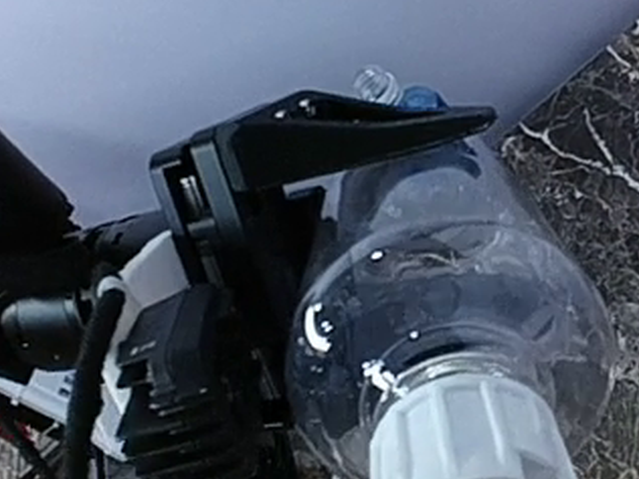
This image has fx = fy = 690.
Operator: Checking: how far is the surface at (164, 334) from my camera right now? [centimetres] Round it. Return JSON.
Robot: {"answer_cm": 15}
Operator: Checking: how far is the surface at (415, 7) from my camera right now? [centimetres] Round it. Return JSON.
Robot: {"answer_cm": 62}
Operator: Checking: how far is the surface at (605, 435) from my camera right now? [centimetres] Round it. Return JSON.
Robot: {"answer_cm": 43}
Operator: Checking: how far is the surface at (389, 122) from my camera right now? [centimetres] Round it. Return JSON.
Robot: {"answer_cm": 20}
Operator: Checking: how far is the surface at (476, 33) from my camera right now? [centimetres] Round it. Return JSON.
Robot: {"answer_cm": 64}
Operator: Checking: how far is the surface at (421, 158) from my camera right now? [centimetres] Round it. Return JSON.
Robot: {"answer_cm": 21}
